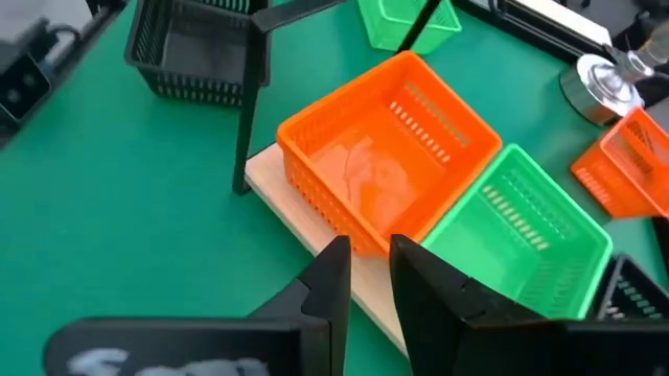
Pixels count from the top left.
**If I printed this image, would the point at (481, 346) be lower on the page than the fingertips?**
Yes.

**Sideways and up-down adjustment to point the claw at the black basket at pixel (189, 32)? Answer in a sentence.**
That's 161 millimeters to the left and 86 millimeters up.

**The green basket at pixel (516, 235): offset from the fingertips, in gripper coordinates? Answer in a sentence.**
The hand-frame displacement from the fingertips to the green basket at pixel (516, 235) is 148 millimeters to the right, 85 millimeters down and 169 millimeters forward.

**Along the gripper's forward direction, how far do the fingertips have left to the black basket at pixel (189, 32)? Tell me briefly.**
Roughly 287 millimeters.

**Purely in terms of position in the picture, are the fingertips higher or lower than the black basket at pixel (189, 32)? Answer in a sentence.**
In the picture, the fingertips appear lower than the black basket at pixel (189, 32).

